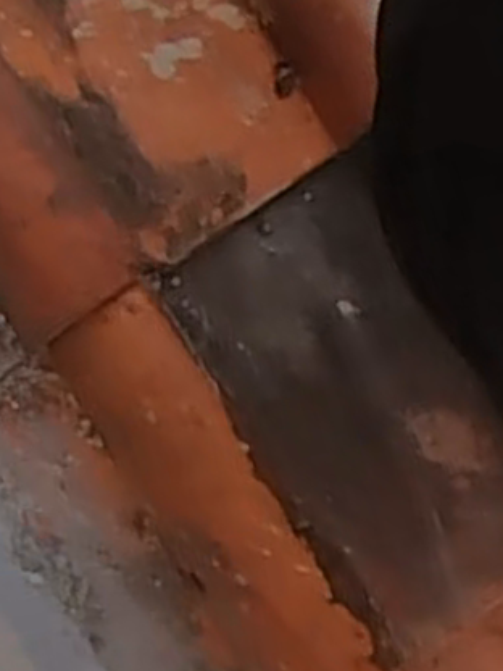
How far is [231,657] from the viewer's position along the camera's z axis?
577mm

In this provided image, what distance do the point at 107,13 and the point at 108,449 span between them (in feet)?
0.698

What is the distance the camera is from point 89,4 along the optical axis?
573 millimetres

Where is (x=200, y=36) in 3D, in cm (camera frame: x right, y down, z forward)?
(-2.5, -14.8, 58.4)

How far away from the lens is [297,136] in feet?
1.935

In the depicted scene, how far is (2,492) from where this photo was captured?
0.567 m

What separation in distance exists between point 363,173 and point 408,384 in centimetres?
11.0

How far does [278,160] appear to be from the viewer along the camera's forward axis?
1.937 ft

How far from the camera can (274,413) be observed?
0.601 metres

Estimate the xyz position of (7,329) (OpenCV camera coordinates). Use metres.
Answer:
(-0.117, -0.003, 0.560)

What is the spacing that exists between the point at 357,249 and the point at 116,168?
12.9 centimetres

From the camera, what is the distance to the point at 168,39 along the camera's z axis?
582 millimetres

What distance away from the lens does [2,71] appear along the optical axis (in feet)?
1.790

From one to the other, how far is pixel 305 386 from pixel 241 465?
0.223ft

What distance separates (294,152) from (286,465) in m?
0.157

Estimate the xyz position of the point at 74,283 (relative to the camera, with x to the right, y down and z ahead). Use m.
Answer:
(-0.081, -0.024, 0.538)

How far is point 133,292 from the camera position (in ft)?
1.822
